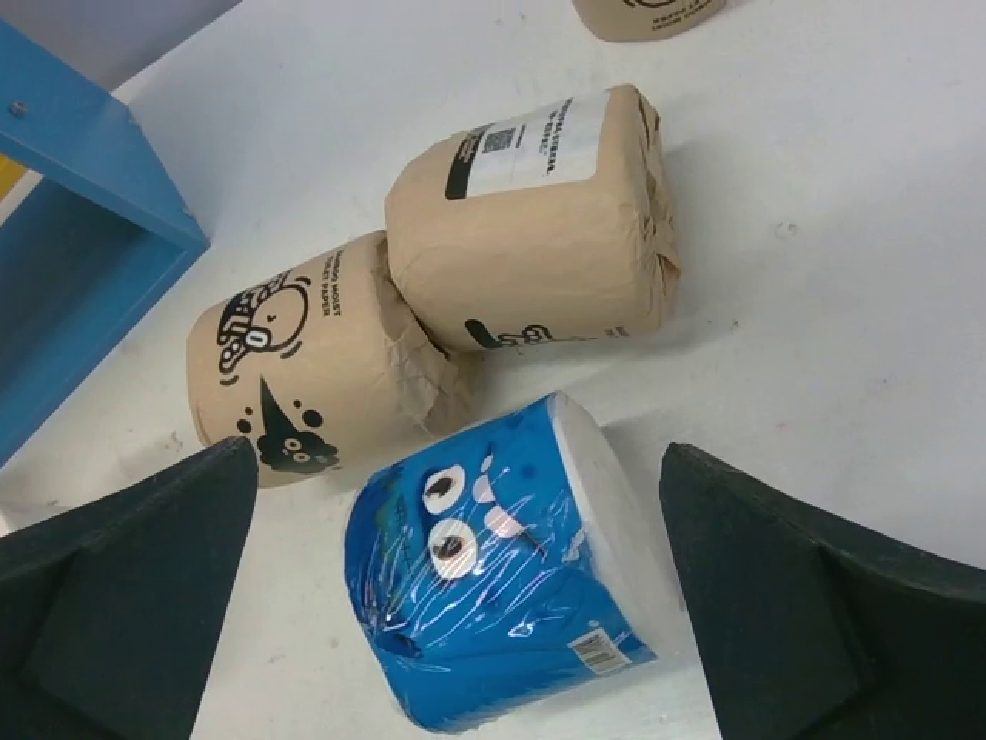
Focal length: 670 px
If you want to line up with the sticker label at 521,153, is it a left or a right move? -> I'm going with right.
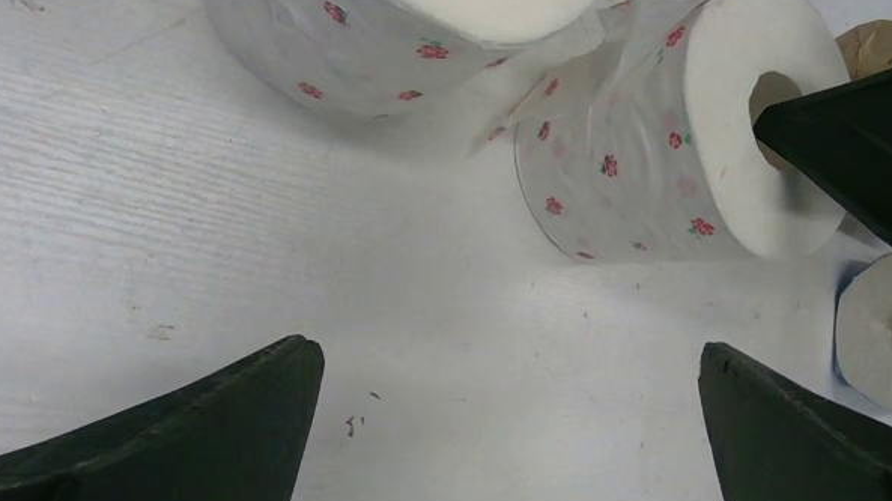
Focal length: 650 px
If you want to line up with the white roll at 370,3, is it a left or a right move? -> I'm going with left.
